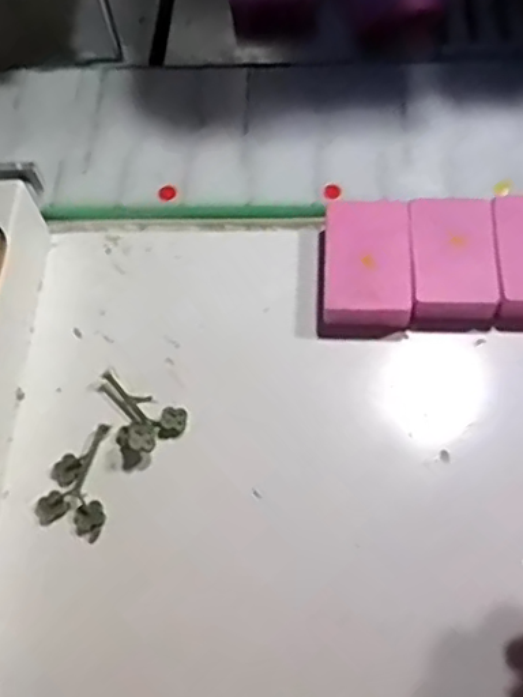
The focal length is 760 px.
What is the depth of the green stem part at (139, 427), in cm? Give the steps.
Opposite edges: (107, 369), (137, 469)
True span ~ 5.1 cm
Span in pixels = sqrt((137 - 107)**2 + (469 - 369)**2) = 104 px
Depth = focal length * true span / span in pixels = 760 * 5.1 / 104 = 37.3 cm
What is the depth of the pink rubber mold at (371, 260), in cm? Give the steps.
Opposite edges: (366, 201), (366, 338)
True span ~ 7.3 cm
Span in pixels = 338 - 201 = 137 px
Depth = focal length * true span / span in pixels = 760 * 7.3 / 137 = 40.5 cm
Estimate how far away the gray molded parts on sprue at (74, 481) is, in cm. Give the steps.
Opposite edges: (111, 427), (74, 529)
True span ~ 5.2 cm
Span in pixels = sqrt((111 - 74)**2 + (529 - 427)**2) = 109 px
Depth = focal length * true span / span in pixels = 760 * 5.2 / 109 = 36.3 cm
